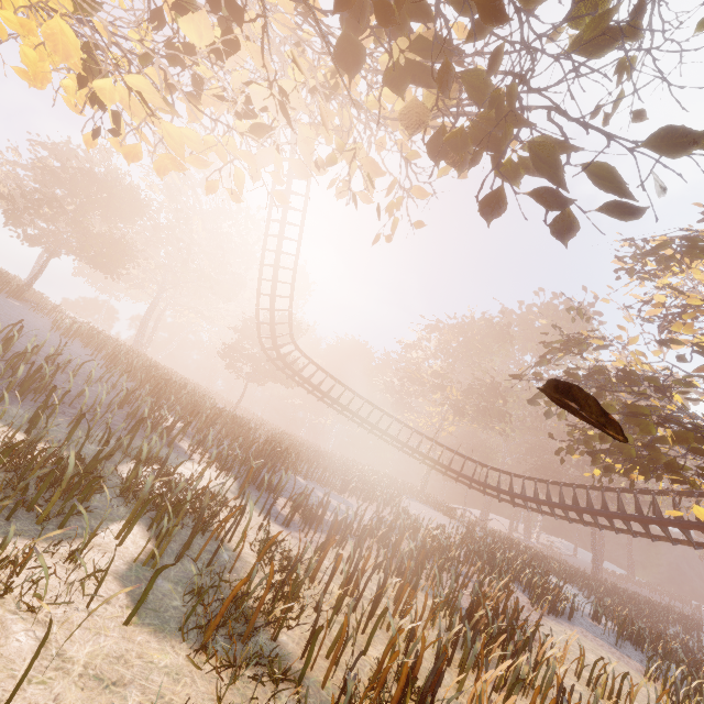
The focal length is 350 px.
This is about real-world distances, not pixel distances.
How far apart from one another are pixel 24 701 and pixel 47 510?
272 centimetres

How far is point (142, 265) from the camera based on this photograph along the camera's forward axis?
1622 inches

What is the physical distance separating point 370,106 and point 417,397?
41035mm

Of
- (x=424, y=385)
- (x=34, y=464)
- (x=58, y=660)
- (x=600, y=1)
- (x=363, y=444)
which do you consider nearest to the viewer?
(x=600, y=1)

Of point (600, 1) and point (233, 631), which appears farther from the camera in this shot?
point (233, 631)

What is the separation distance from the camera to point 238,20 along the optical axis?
3.97 metres

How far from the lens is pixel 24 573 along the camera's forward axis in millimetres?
4160

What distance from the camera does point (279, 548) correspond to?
7.75 m

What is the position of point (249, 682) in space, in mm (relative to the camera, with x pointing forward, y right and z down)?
(4352, -1271, 4086)

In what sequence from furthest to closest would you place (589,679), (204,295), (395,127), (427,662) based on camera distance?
1. (204,295)
2. (589,679)
3. (427,662)
4. (395,127)

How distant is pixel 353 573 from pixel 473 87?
8.00m

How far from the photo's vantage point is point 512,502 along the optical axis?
2439cm

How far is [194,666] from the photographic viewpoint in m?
4.06

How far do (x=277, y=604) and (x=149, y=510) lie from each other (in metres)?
3.10

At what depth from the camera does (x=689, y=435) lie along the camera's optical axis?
32.7ft

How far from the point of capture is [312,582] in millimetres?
7590

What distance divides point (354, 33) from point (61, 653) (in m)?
7.61

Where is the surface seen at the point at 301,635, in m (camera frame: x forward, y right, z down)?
(5.75, -0.82, 4.63)

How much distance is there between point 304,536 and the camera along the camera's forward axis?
10.1 meters

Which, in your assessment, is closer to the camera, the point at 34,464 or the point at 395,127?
the point at 395,127

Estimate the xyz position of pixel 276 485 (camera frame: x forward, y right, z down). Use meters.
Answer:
(12.67, -2.71, 4.81)

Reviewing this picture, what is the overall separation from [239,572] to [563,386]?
23.5 feet

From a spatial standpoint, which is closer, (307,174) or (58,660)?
(58,660)
